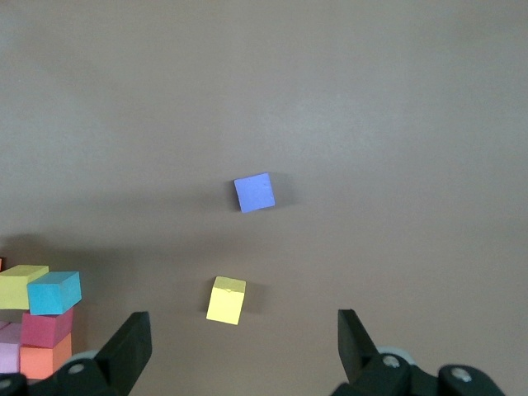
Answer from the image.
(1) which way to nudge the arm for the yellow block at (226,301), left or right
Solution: Left
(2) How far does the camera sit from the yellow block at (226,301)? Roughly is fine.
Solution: About 57 centimetres
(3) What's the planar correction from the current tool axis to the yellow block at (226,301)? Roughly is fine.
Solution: 6 centimetres to the left / 17 centimetres down
